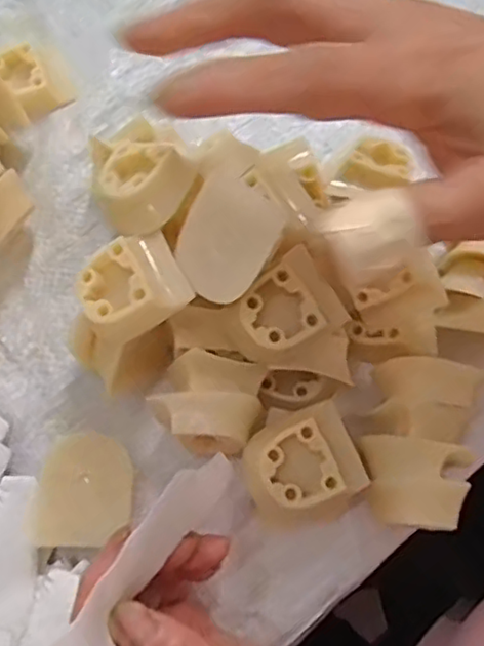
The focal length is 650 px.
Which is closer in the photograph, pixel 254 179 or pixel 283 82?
pixel 283 82

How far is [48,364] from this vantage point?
31.1cm

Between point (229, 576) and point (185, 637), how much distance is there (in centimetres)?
7.3

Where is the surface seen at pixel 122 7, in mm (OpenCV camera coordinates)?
(-66, -174, 347)

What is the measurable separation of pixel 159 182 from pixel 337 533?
0.18 meters

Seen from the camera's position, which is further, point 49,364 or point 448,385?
point 49,364

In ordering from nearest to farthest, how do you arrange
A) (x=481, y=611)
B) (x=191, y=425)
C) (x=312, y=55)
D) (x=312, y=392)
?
(x=312, y=55) → (x=191, y=425) → (x=312, y=392) → (x=481, y=611)

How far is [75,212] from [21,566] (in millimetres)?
166

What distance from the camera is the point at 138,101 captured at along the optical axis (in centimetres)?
33.4

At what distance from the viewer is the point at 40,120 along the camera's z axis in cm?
33.7

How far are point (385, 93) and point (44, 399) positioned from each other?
21.4cm

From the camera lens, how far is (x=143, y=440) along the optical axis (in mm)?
308

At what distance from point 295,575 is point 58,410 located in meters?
0.13

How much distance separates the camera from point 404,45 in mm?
171

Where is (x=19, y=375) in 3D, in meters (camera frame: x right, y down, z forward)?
(-0.106, 0.025, 0.307)

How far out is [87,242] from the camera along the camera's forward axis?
323mm

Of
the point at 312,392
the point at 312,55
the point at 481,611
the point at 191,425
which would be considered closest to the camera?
the point at 312,55

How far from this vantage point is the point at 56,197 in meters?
0.33

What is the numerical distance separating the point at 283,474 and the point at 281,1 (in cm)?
17.6

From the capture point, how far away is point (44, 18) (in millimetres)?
349

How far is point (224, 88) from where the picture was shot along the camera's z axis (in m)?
0.16

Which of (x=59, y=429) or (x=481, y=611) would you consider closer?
(x=59, y=429)

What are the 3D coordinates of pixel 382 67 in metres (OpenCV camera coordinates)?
(0.037, -0.067, 0.167)
